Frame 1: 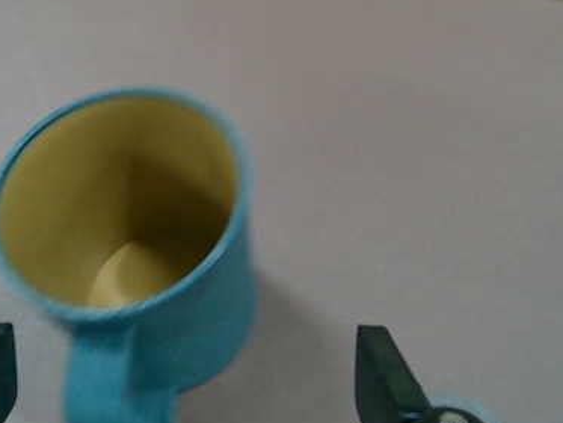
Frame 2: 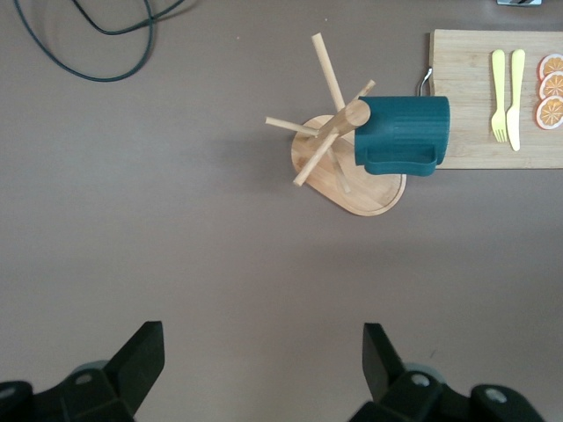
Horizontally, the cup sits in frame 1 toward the left.
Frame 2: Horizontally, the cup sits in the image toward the right.
